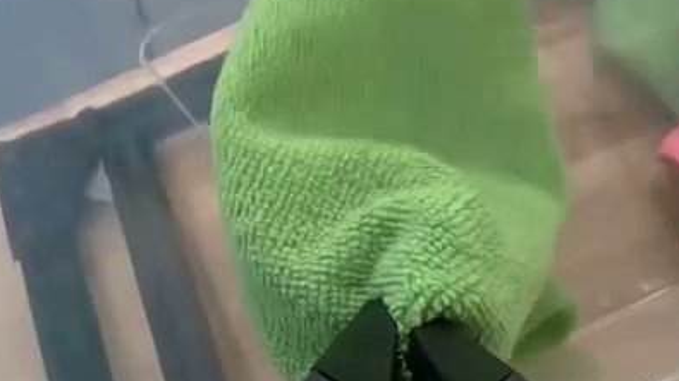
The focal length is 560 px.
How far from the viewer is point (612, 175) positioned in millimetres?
253

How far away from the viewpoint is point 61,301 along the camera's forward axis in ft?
0.89

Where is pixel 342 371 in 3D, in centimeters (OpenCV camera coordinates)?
(0.0, 2.4, 7.3)

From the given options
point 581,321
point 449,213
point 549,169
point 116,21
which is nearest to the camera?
point 449,213

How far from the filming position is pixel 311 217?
0.12 meters

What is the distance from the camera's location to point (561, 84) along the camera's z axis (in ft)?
0.88

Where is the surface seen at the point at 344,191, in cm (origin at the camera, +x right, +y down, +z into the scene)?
(0.1, 0.0, 11.8)

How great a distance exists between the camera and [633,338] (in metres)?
0.23

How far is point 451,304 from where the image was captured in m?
0.09

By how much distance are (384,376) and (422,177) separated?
2.12 inches

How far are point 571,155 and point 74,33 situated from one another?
0.27 metres

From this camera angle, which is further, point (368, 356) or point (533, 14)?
point (533, 14)

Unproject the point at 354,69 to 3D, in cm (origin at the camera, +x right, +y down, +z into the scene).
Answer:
(0.4, -2.9, 13.6)

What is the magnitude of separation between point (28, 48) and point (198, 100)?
0.11m

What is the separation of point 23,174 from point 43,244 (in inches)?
1.50

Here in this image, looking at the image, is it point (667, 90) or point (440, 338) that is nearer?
point (440, 338)

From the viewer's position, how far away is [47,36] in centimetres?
32.1

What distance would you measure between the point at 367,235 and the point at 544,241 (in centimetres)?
5.3

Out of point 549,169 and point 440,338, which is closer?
point 440,338

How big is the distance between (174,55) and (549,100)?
0.19m

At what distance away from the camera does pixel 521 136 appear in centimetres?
15.2

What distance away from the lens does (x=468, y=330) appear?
94 millimetres

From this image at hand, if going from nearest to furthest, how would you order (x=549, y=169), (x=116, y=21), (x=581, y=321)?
(x=549, y=169)
(x=581, y=321)
(x=116, y=21)
